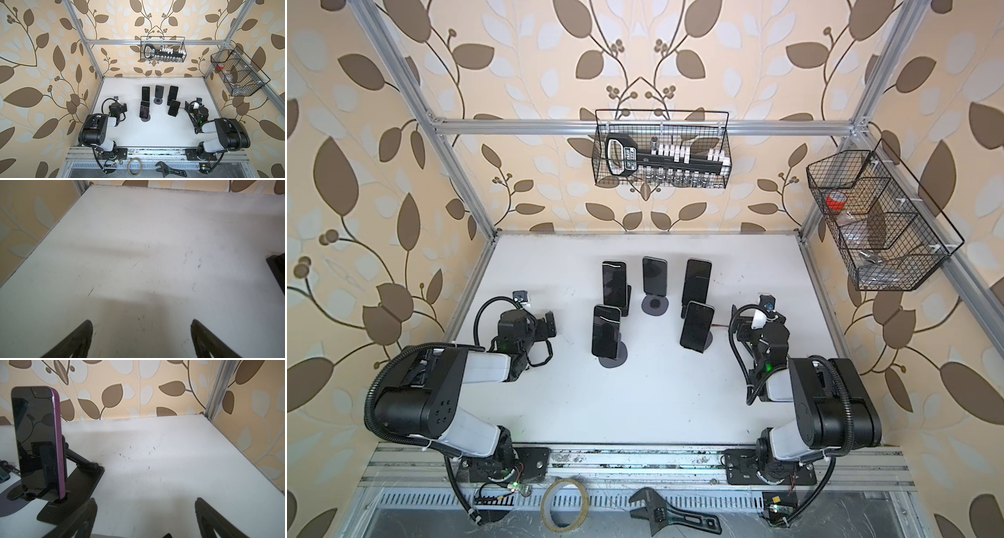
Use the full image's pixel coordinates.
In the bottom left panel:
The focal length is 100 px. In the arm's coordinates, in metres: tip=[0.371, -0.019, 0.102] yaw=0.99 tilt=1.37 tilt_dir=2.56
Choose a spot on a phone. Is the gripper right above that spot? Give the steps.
Phone: pixel (35, 440)
Where the gripper would land: (147, 532)
Error right in the picture ≈ -0.146 m
Error up in the picture ≈ 0.069 m
Picture right, in the arm's axes = (cos(yaw), sin(yaw)) = (cos(0.99), sin(0.99)) = (0.549, 0.836)
Picture up, in the arm's axes = (-sin(yaw), cos(yaw)) = (-0.836, 0.549)
Move = error right × picture right + error up × picture up = -0.146 × (0.549, 0.836) + 0.069 × (-0.836, 0.549) = (-0.138, -0.084) m
Goal = tip + move = (0.371, -0.019) + (-0.138, -0.084) = (0.233, -0.103) m
Length of the move = √((-0.138)² + (-0.084)²) = 0.162 m
Lined up (within 0.02 m)? 0.162 ≥ 0.02, so no
